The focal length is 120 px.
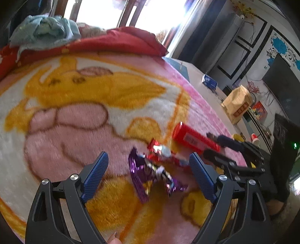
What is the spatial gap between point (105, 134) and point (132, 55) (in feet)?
1.07

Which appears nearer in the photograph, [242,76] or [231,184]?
[231,184]

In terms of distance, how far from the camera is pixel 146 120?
0.19 m

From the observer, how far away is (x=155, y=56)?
0.44 meters

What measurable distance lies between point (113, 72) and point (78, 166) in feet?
0.71

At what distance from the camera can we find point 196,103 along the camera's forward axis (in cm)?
31.0

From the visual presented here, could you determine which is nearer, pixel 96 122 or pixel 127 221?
pixel 127 221

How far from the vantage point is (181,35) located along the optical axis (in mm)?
1336

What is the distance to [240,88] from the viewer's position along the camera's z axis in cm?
62.2

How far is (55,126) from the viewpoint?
12.0 centimetres

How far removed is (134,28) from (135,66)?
293 mm

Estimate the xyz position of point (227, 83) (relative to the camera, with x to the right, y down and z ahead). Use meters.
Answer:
(1.560, -0.787, 1.867)

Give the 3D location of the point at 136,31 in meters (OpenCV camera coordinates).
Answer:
(-0.059, -0.400, 0.398)

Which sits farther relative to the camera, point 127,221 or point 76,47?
point 76,47

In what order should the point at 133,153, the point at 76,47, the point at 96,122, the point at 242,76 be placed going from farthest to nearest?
the point at 242,76 > the point at 76,47 > the point at 96,122 > the point at 133,153

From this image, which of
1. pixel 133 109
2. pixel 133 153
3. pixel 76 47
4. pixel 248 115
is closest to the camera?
pixel 133 153

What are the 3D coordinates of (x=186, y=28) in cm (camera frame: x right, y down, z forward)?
(52.8, -136.9, 122.3)

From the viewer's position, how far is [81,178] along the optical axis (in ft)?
0.22

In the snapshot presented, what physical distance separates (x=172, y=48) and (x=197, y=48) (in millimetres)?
502

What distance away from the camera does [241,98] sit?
1.960ft

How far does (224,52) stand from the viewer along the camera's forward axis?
151.3 centimetres

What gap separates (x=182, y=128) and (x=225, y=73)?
8.026 ft

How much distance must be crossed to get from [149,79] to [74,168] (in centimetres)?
26.1
